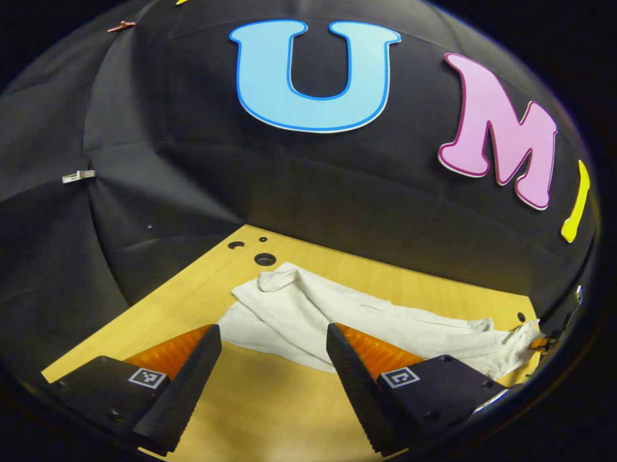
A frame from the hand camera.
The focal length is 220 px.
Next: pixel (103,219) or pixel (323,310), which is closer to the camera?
Pixel (323,310)
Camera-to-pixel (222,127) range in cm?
39.3 cm
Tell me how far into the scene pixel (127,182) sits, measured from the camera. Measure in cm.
44.1 cm
